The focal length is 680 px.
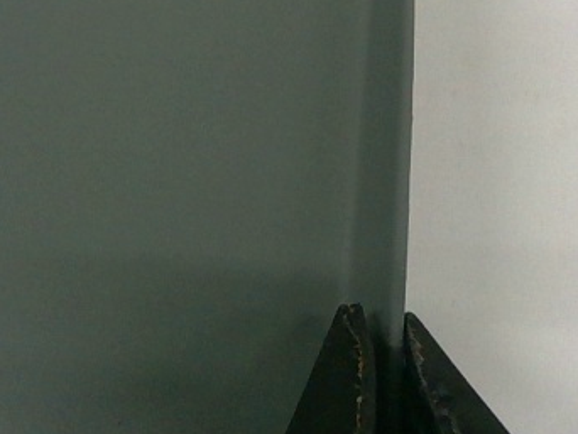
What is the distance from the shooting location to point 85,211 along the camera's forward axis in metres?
0.12

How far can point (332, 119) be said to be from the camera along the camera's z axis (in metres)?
0.13

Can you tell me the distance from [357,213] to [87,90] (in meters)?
0.06

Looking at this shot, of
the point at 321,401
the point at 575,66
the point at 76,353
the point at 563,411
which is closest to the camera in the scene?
the point at 321,401

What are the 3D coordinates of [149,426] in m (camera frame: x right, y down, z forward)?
(-0.021, 0.032, 0.106)

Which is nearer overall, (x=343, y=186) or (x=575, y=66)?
(x=343, y=186)

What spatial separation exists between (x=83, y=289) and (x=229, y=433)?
0.03 meters

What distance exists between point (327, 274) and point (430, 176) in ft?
0.22

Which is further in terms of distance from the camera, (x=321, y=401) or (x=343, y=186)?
(x=343, y=186)

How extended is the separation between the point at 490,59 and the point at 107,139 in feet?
0.38

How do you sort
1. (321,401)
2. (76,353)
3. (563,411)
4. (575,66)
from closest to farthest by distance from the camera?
(321,401), (76,353), (563,411), (575,66)

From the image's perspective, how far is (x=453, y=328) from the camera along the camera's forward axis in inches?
5.88

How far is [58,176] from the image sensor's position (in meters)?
0.13

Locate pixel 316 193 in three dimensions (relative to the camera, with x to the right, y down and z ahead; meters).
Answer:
(0.005, -0.004, 0.123)

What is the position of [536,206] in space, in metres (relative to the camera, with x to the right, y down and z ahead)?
(0.061, -0.003, 0.164)

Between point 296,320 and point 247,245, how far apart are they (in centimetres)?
1.6

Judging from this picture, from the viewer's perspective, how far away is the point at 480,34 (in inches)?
7.71

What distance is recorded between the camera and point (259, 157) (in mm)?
127

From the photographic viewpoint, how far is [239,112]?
0.13 m

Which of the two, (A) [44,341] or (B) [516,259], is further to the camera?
(B) [516,259]

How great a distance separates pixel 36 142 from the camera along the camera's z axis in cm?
13.0

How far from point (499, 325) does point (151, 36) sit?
9.8cm

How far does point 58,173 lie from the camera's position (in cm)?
12.6
